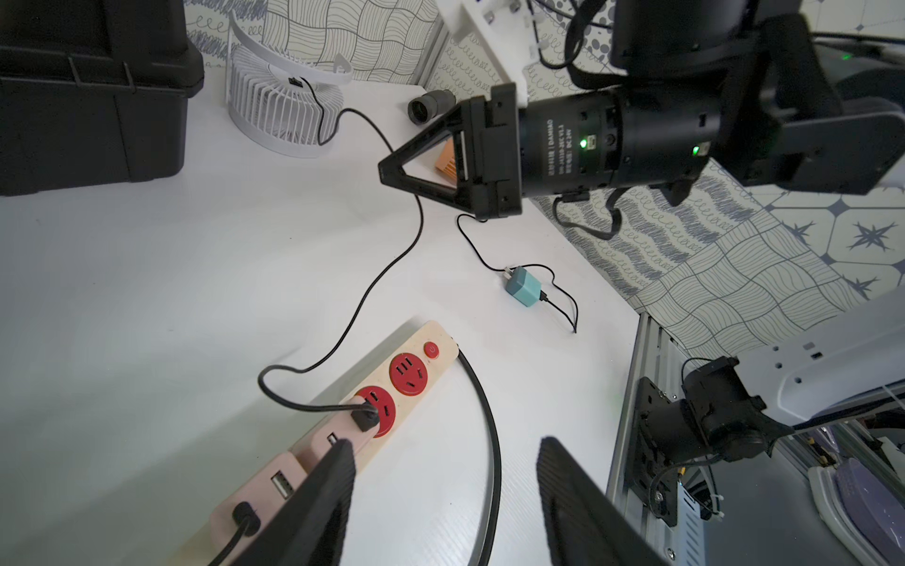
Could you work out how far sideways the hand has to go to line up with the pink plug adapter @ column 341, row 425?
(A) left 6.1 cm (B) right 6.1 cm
(A)

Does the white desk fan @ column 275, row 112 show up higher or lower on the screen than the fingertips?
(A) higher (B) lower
(A)

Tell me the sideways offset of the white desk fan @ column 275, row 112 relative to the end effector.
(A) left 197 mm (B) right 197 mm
(A)

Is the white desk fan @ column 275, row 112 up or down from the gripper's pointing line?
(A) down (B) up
(B)

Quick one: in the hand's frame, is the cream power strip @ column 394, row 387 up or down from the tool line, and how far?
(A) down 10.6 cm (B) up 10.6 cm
(A)

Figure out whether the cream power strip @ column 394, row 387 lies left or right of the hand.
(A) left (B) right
(A)

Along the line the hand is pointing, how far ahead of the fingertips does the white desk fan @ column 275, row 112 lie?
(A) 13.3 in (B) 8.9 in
(A)

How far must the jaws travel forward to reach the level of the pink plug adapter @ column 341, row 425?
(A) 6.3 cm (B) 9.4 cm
(A)

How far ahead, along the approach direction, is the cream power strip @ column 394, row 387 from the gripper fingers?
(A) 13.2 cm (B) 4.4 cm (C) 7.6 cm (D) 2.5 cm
(A)

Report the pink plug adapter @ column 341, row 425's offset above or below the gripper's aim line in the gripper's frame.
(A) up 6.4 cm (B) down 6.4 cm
(B)

